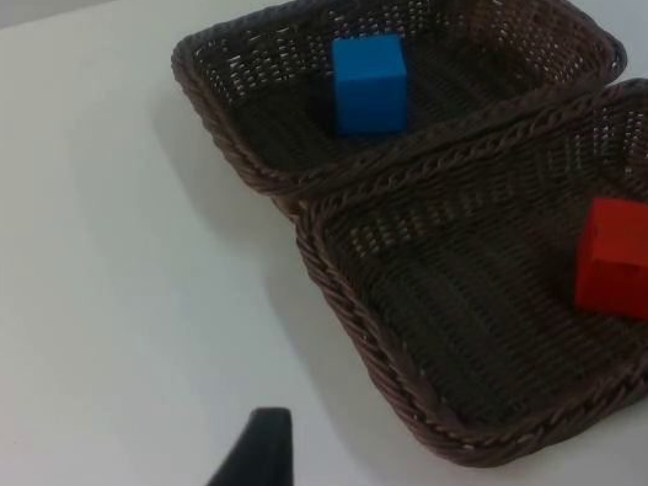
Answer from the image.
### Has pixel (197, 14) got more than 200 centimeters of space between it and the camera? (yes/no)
no

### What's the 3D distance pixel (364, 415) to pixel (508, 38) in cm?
about 34.6 centimeters

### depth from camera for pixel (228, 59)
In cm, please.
about 57.8 centimeters

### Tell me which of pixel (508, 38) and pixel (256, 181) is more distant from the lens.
pixel (508, 38)

